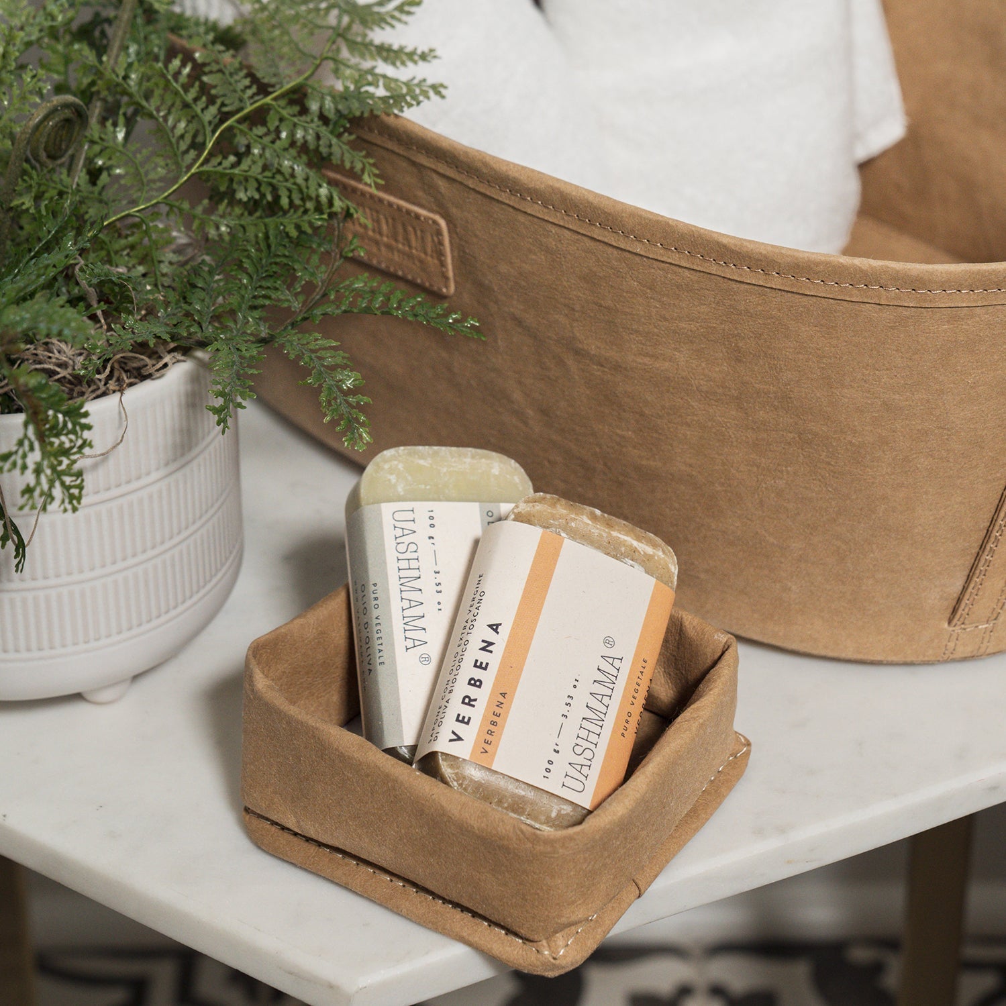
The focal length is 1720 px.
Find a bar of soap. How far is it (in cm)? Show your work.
Pixel: (600, 541)
Endpoints: (498, 807), (607, 514)
Apparent size = √((607 − 498)² + (807 − 514)²) = 313 px
Real size ≈ 9.3 cm
Depth = focal length × real size ÷ apparent size = 1720 × 9.3 ÷ 313 = 51.1 cm
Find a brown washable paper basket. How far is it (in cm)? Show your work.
Pixel: (463, 833)
Endpoints: (241, 776), (709, 817)
Apparent size = √((709 − 241)² + (817 − 776)²) = 470 px
Real size ≈ 13.2 cm
Depth = focal length × real size ÷ apparent size = 1720 × 13.2 ÷ 470 = 48.3 cm
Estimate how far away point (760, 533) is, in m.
0.558
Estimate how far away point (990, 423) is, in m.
0.523
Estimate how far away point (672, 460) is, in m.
0.558
